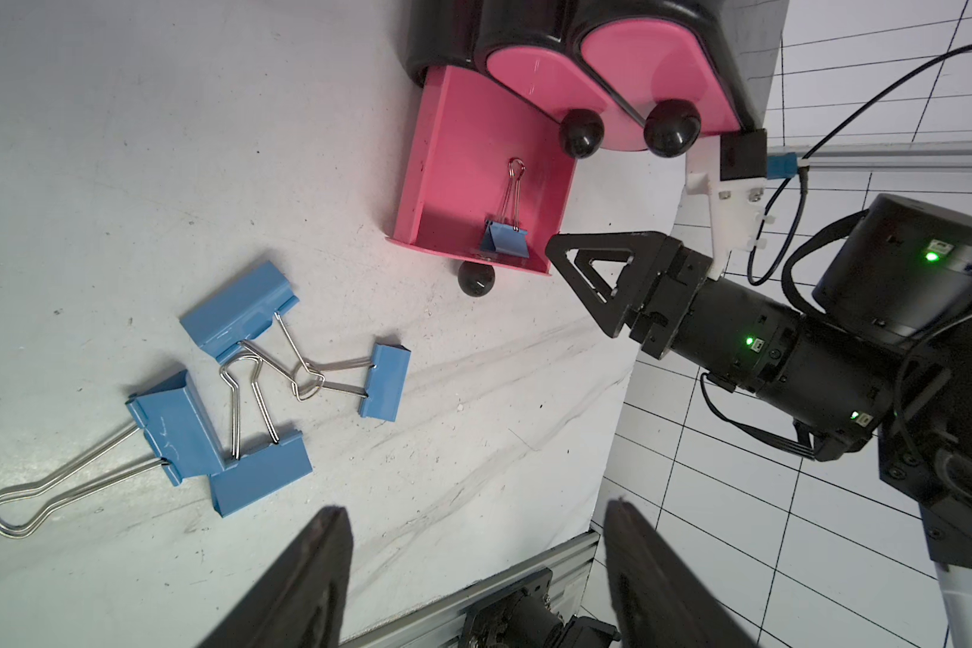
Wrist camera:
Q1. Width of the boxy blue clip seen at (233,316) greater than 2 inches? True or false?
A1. False

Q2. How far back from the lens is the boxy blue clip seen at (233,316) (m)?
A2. 0.209 meters

